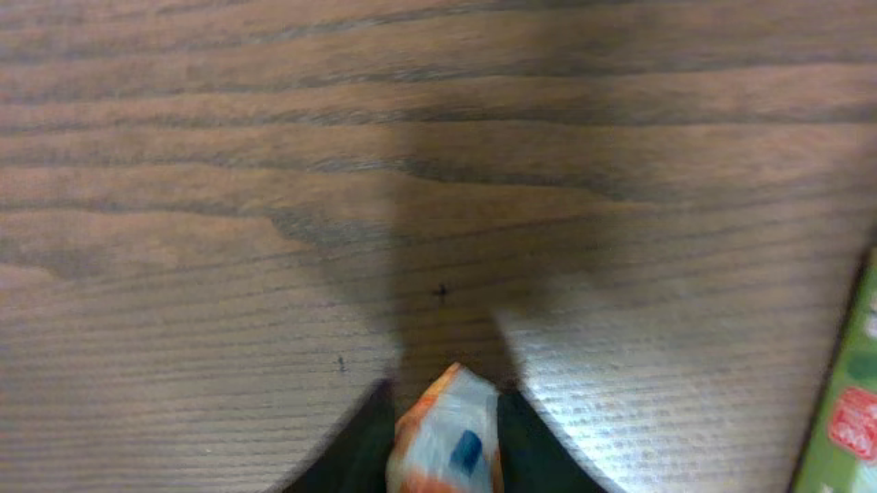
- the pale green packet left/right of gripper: right
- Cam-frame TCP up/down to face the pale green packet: down
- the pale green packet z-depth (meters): 0.112
